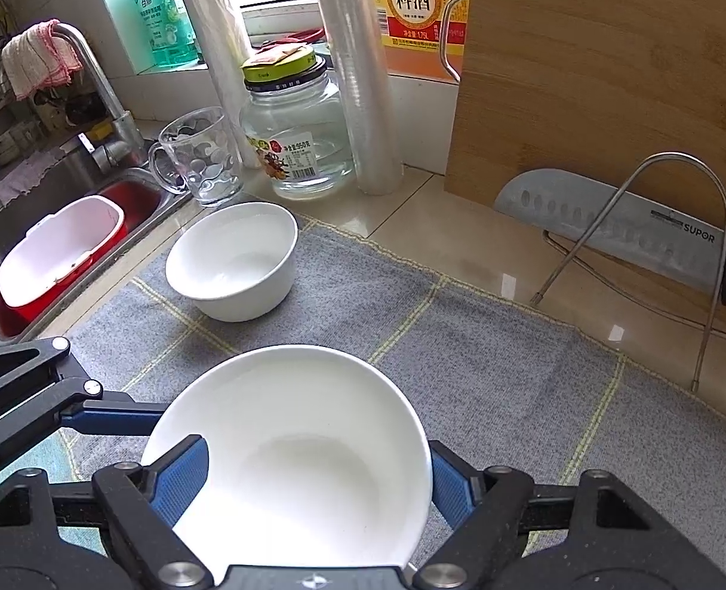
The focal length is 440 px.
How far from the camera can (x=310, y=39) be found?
50.0 centimetres

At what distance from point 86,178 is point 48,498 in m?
1.000

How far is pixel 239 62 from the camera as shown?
0.431 meters

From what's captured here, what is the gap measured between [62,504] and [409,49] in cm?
43.1

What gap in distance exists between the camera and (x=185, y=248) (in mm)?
352

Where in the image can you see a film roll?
(359, 64)

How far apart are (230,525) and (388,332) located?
20.9 centimetres

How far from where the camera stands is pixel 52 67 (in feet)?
1.530

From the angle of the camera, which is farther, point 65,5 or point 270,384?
point 65,5

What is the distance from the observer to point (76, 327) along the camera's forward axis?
383 millimetres

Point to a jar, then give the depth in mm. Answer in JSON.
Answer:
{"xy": [296, 131], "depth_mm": 400}

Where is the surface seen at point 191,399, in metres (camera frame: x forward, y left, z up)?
(0.144, 0.060, -0.036)

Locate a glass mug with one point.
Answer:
(204,153)

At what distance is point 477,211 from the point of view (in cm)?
41.0

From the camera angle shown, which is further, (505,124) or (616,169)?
(505,124)

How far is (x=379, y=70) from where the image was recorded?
35.8cm

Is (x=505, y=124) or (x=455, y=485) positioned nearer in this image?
(x=455, y=485)

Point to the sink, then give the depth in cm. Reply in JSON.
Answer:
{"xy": [54, 196], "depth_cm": 80.5}

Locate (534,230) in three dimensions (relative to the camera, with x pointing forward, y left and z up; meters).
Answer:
(0.381, -0.157, 0.060)

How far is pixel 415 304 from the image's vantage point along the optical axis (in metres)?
0.336

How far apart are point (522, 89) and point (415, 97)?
0.158m
